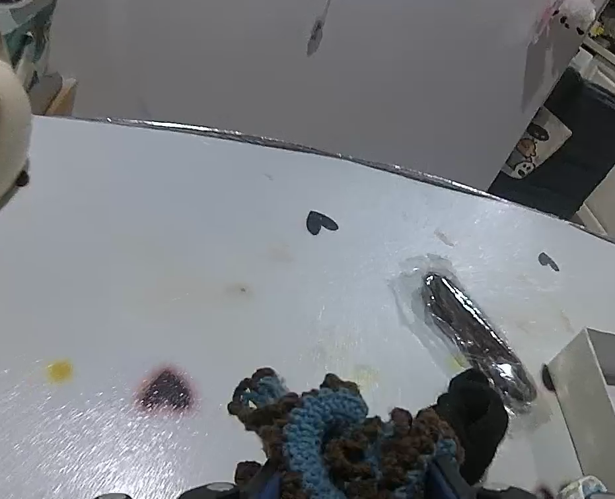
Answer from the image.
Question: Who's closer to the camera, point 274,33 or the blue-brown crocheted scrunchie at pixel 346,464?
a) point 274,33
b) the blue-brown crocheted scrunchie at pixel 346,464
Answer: b) the blue-brown crocheted scrunchie at pixel 346,464

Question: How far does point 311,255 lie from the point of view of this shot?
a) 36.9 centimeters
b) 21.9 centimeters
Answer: a) 36.9 centimeters

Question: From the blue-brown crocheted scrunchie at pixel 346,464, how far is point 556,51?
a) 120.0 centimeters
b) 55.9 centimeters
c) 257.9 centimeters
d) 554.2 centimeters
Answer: a) 120.0 centimeters

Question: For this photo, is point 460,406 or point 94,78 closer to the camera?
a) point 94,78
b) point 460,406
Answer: b) point 460,406

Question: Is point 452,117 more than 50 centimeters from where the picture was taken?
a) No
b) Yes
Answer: b) Yes

